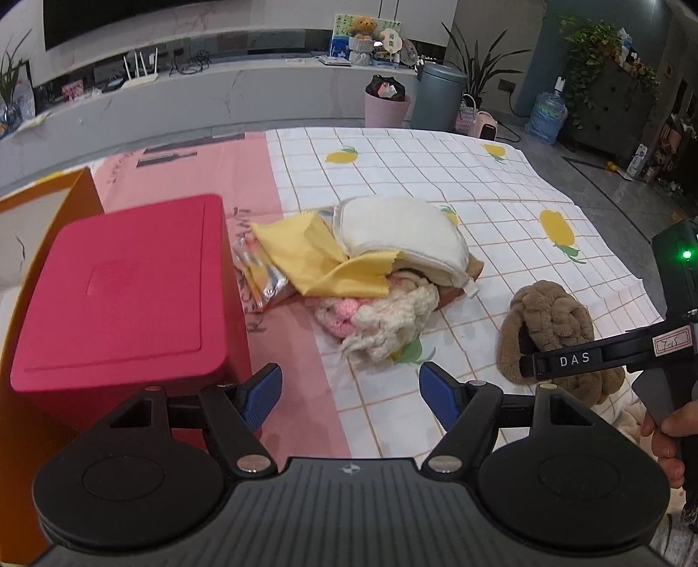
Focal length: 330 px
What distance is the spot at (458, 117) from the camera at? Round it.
Maybe 61 in.
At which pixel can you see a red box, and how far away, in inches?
(122, 292), 5 in
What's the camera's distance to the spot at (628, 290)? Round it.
Close to 14 in.
